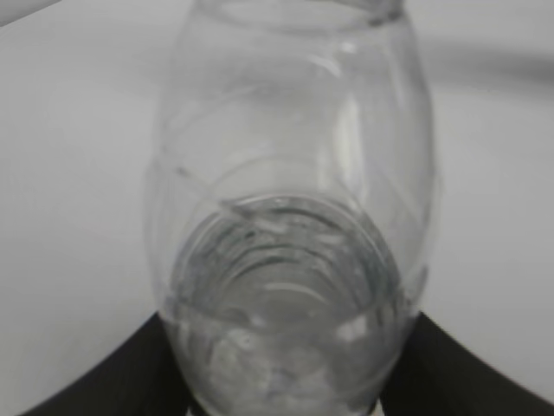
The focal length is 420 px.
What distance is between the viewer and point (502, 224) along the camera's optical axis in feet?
0.74

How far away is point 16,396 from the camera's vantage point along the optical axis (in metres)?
0.16

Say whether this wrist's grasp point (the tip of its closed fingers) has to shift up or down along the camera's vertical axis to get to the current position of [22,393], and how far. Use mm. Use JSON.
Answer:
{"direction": "down", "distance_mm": 43}

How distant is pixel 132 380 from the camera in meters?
0.07

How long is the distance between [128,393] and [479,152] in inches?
10.15

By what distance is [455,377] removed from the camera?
0.07m

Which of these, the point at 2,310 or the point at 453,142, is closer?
the point at 2,310

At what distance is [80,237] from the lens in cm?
21.8

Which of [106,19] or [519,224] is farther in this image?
[106,19]

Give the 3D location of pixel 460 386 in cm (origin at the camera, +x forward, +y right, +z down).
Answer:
(7.2, 3.0, 3.2)

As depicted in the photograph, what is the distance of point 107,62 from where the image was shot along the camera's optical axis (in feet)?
1.11

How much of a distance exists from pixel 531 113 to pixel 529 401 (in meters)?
0.30

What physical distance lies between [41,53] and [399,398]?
1.202ft

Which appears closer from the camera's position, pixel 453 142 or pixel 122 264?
pixel 122 264

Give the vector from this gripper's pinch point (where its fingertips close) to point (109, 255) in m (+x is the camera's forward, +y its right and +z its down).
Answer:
(0.092, -0.087, -0.003)

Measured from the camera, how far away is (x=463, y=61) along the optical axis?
0.36 m

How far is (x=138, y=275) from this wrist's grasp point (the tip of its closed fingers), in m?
0.11

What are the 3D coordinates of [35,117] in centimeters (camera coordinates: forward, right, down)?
(28.1, -16.0, -5.2)

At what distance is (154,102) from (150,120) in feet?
0.07

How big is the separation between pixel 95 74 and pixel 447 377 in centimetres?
32.6

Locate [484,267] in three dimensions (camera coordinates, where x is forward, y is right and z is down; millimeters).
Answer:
(205, 98, 34)

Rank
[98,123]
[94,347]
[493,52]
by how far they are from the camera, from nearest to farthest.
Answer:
[94,347] < [98,123] < [493,52]

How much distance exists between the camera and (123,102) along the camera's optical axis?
304mm

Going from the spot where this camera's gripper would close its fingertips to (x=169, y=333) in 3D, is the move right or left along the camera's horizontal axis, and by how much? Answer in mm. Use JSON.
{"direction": "left", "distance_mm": 26}

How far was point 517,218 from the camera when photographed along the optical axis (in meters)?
0.23

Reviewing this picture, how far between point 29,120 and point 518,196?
30.4cm

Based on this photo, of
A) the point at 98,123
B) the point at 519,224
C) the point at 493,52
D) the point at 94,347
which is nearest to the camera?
the point at 94,347
